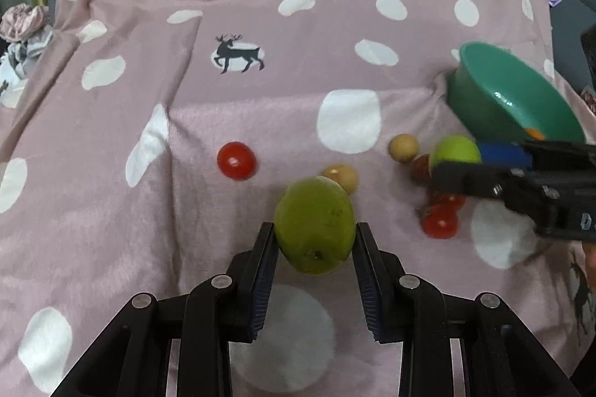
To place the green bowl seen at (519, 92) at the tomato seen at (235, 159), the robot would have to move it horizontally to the left in the image.
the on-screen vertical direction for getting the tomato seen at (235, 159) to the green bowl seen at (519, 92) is up
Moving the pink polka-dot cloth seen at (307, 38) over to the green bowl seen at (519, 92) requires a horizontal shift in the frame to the right.
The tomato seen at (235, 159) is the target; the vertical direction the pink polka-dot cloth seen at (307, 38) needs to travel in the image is down.
